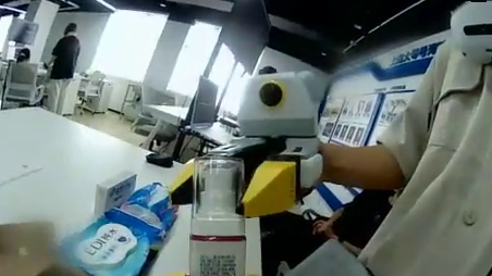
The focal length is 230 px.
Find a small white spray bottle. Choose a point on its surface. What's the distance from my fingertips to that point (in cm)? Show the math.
Where the fingertips would meet: at (212, 258), depth ≈ 12.4 cm
Small white spray bottle: at (218, 239), depth ≈ 10.8 cm
Forward = object depth - fingertip depth = 10.8 - 12.4 = -1.6 cm
Right of the fingertips ≈ 0.3 cm
Down from the fingertips ≈ -1.7 cm
Total distance = sqrt(forward^2 + right^2 + down^2) = sqrt((-1.6)^2 + 0.3^2 + (-1.7)^2) = 2.4 cm
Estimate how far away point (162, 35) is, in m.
3.984
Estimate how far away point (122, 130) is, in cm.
357.6
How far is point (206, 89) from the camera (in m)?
1.129
